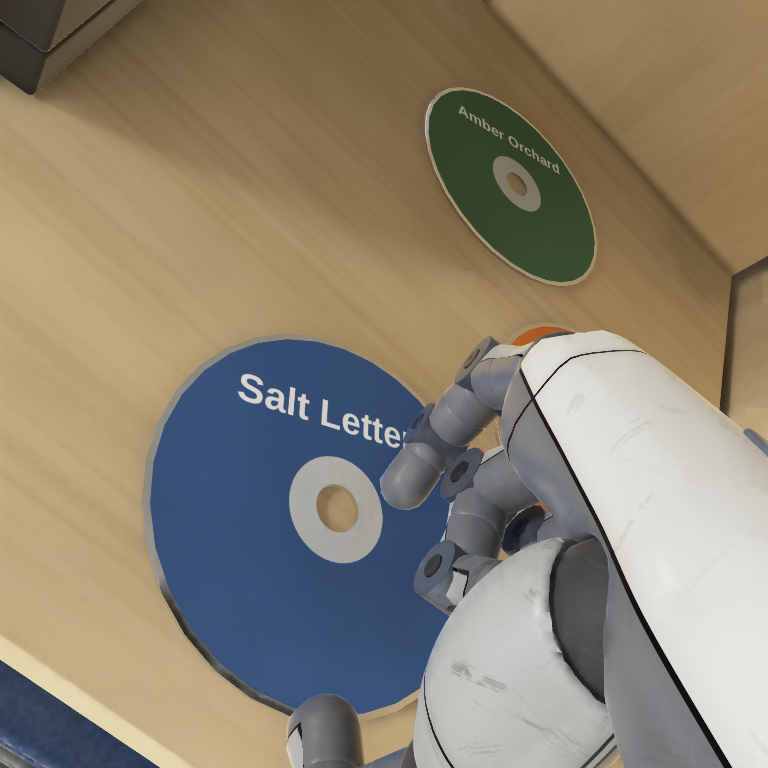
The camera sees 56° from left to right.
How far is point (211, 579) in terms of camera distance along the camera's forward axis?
0.19 meters

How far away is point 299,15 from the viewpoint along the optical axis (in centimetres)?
31.9

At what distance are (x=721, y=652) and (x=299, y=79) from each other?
28.3 cm

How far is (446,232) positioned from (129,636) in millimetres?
212

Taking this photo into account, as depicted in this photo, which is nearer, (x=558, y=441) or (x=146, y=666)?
(x=558, y=441)

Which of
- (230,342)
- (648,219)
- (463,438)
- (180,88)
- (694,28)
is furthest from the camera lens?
(648,219)

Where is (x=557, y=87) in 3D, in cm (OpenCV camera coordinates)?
(10.9, -18.7, 45.0)

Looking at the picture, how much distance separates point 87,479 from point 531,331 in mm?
204

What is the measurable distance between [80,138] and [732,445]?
0.21 m

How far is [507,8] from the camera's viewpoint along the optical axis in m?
0.44

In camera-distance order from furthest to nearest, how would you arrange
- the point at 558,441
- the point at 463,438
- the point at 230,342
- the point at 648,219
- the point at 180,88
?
the point at 648,219
the point at 180,88
the point at 230,342
the point at 463,438
the point at 558,441

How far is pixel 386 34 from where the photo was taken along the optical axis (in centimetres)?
35.6

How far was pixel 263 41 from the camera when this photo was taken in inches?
11.65

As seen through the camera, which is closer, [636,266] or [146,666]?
[146,666]

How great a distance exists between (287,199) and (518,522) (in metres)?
0.15

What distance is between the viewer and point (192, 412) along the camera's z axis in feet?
0.67

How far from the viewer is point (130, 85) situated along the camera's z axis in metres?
0.24

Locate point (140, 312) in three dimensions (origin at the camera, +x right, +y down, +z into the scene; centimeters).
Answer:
(-7.1, -2.1, 21.0)

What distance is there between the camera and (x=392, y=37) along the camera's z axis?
1.174 ft

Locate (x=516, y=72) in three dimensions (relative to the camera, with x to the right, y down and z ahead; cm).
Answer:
(7.9, -18.5, 42.5)

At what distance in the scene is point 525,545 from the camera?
178 millimetres

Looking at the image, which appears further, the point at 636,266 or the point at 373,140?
the point at 636,266

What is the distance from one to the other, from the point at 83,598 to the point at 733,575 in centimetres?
14.6
